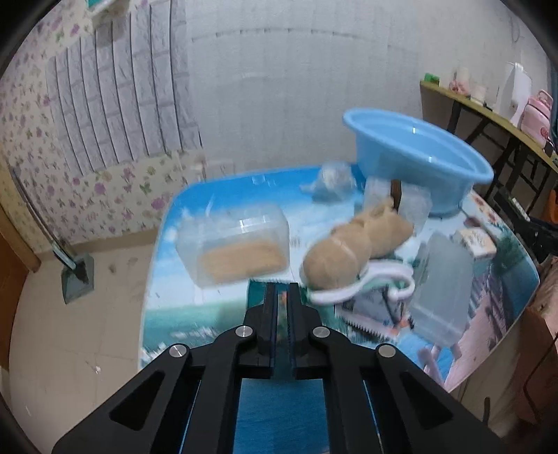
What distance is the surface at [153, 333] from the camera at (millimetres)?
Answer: It's 152 mm away.
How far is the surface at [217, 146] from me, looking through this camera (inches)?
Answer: Approximately 28.0 in.
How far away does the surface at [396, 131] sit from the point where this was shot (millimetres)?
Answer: The camera is 342 mm from the surface at [396, 131].
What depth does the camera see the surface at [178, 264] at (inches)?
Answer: Estimated at 8.2 in.
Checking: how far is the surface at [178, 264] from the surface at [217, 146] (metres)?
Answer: About 0.625 m.
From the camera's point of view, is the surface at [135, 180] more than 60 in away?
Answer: No.
